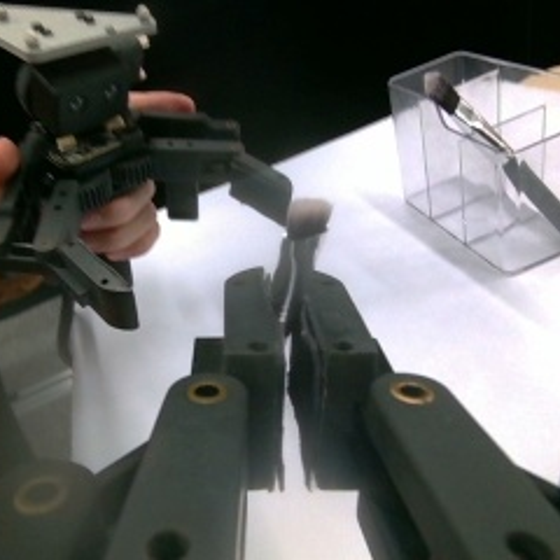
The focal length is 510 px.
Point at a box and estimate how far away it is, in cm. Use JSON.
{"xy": [505, 199], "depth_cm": 28.7}
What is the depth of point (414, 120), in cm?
34.6
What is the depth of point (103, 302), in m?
0.188
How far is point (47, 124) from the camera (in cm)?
23.4
